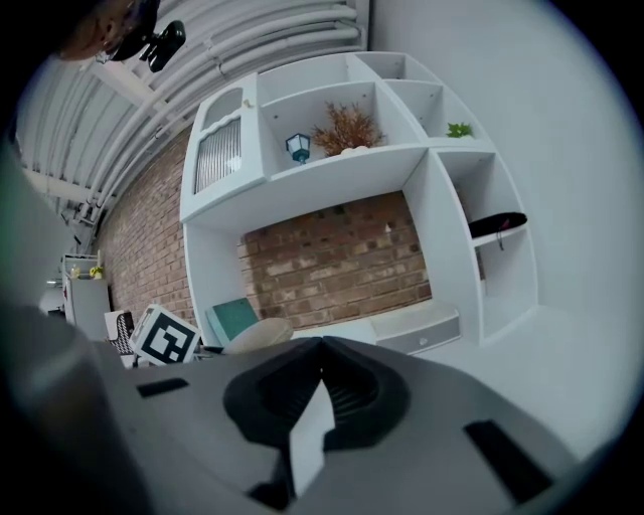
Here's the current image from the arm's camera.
Estimate, in the real 3D scene, the distance from the point at [282, 227] to the point at [223, 203].
Answer: 29.8cm.
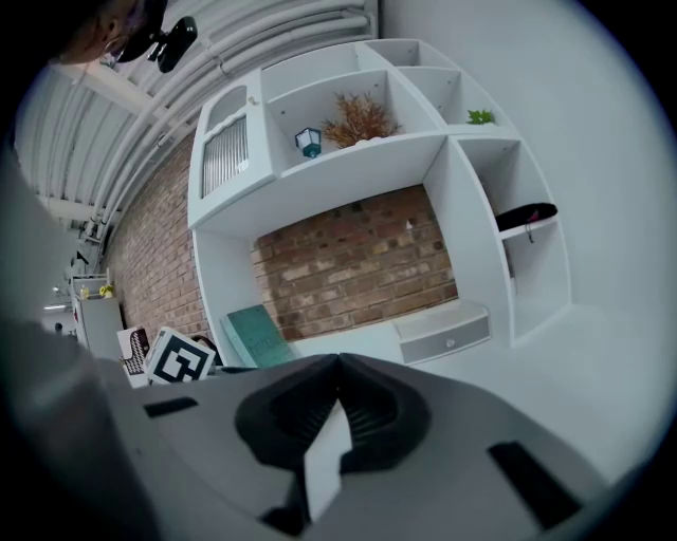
Estimate, in the real 3D scene, the distance from the point at [351, 349] to the point at [433, 187].
Answer: 58.9cm.
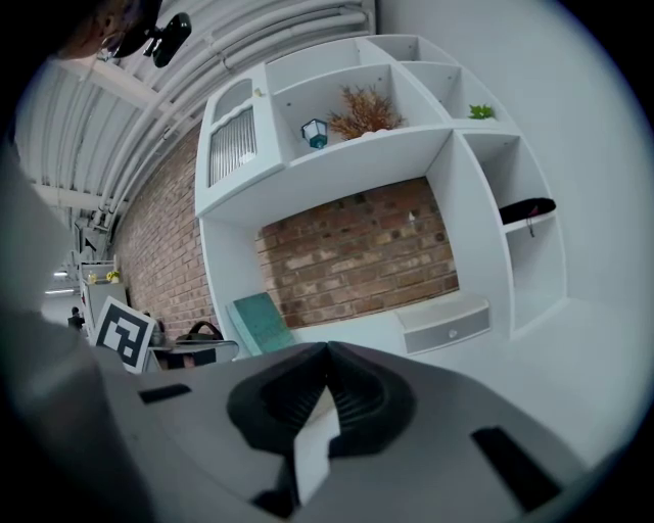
Estimate, in the real 3D scene, the distance from the point at [356, 152] to the point at [221, 229].
Answer: 44.1cm.
